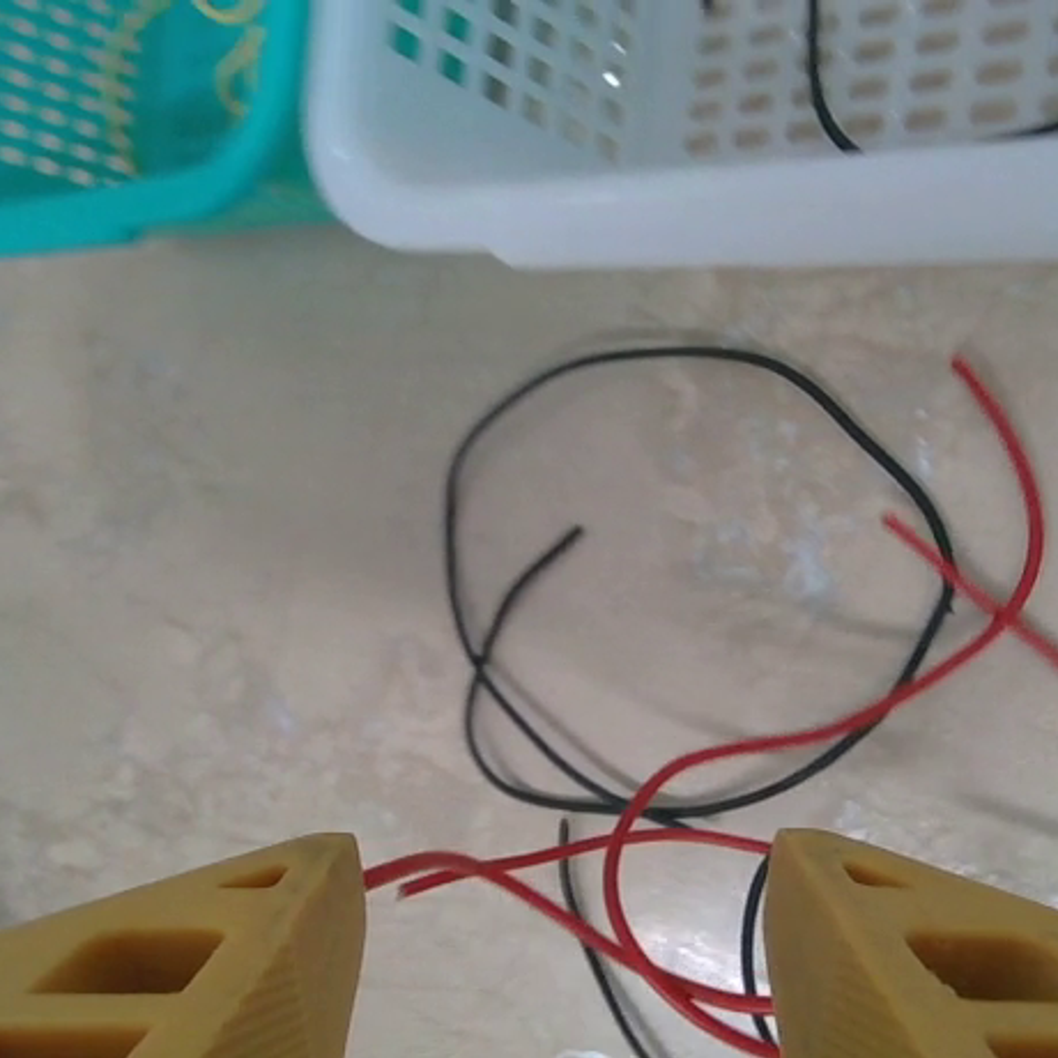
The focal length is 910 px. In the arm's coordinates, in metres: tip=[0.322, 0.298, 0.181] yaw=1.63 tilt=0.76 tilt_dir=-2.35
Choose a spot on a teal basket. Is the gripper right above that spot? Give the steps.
Teal basket: pixel (31, 125)
Going straight down, the gripper lands at: (916, 716)
Error right in the image ≈ -0.336 m
Error up in the image ≈ 0.233 m
Image right, in the arm's axes = (cos(yaw), sin(yaw)) = (cos(1.63), sin(1.63)) = (-0.059, 0.998)
Image up, in the arm's axes = (-sin(yaw), cos(yaw)) = (-0.998, -0.059)
Move = error right * image right + error up * image up = -0.336 * (-0.059, 0.998) + 0.233 * (-0.998, -0.059) = (-0.213, -0.349) m
Target = tip + move = (0.322, 0.298) + (-0.213, -0.349) = (0.109, -0.051) m
Length of the move = sqrt((-0.213)^2 + (-0.349)^2) = 0.409 m
Lined up (within 0.02 m)? 0.409 >= 0.02, so no
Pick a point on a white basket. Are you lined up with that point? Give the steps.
White basket: pixel (527, 132)
Going straight down, the gripper lands at: (916, 716)
Error right in the image ≈ -0.083 m
Error up in the image ≈ 0.155 m
Image right, in the arm's axes = (cos(yaw), sin(yaw)) = (cos(1.63), sin(1.63)) = (-0.059, 0.998)
Image up, in the arm's axes = (-sin(yaw), cos(yaw)) = (-0.998, -0.059)
Move = error right * image right + error up * image up = -0.083 * (-0.059, 0.998) + 0.155 * (-0.998, -0.059) = (-0.150, -0.092) m
Target = tip + move = (0.322, 0.298) + (-0.150, -0.092) = (0.172, 0.206) m
Length of the move = sqrt((-0.150)^2 + (-0.092)^2) = 0.176 m
Lined up (within 0.02 m)? 0.176 >= 0.02, so no
